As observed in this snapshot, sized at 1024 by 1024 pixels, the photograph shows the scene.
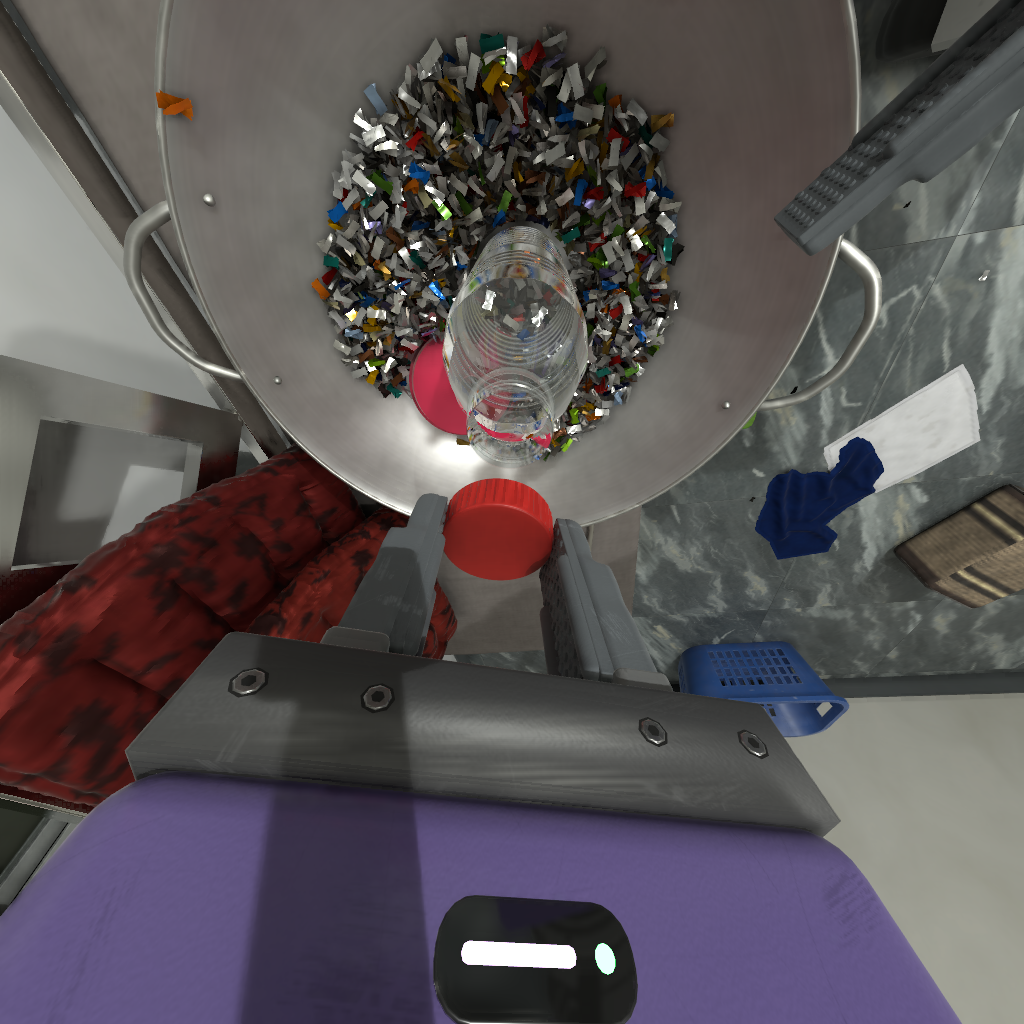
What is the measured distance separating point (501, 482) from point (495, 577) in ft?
0.136

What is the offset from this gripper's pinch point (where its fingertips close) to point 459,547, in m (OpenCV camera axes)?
(-0.014, 0.003, -0.008)

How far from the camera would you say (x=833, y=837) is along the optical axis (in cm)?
144.7

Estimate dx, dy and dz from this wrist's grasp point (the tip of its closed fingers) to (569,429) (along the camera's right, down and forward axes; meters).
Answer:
(0.074, -0.107, 0.295)

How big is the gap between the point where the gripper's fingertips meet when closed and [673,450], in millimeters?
309

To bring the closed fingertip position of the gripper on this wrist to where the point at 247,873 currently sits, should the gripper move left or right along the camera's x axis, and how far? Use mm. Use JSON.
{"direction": "left", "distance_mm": 19}

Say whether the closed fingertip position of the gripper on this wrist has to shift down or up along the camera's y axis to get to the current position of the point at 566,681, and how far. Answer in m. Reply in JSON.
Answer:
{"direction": "down", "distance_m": 0.019}

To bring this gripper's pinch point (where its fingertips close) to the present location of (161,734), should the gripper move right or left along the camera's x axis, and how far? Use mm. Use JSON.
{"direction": "left", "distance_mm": 35}

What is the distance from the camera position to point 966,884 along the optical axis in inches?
51.66

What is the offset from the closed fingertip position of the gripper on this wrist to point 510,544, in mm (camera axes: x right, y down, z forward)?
(6, 2, -11)

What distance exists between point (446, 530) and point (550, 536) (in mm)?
38

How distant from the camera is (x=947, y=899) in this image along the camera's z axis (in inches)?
50.97

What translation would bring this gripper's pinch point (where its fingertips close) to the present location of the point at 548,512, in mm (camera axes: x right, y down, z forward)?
(20, -10, -10)

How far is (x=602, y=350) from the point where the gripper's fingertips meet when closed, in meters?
0.308

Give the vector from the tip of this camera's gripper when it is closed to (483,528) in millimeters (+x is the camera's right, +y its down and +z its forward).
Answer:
(-4, -4, -16)

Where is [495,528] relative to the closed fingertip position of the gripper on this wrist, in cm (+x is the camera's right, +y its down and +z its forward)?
(0.0, -0.4, -1.6)

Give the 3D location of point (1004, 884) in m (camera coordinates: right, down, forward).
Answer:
(1.684, 1.274, 1.299)

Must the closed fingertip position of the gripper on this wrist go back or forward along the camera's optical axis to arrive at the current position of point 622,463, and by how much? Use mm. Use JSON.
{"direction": "forward", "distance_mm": 280}

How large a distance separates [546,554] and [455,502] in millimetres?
40

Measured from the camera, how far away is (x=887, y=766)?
1.575 meters
